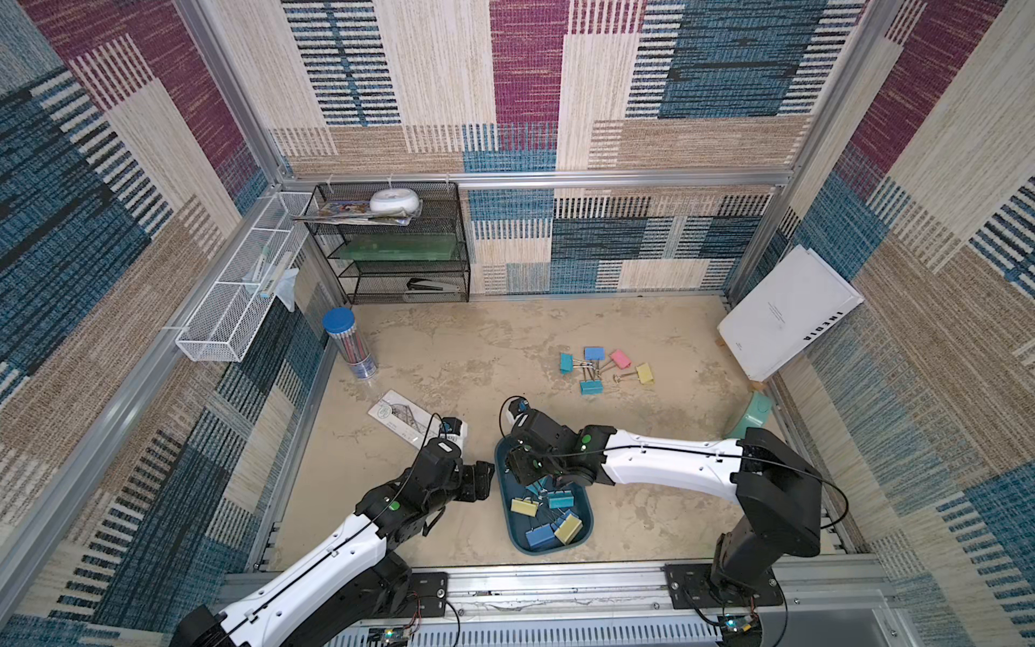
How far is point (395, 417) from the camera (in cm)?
97.4
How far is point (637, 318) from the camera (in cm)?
118.8
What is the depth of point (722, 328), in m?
1.056
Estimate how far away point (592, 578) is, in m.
0.769
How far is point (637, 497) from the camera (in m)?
0.864
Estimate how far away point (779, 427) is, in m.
0.965
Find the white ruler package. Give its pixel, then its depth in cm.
(411, 420), 97.5 cm
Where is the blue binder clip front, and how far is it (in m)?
(539, 536), 0.803 m
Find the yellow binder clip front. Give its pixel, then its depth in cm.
(566, 531), 78.9 cm
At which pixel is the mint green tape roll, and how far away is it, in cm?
(760, 405), 84.9 cm
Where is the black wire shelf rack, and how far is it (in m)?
(393, 242), 1.086 m
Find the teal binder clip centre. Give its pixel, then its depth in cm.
(586, 388), 101.9 cm
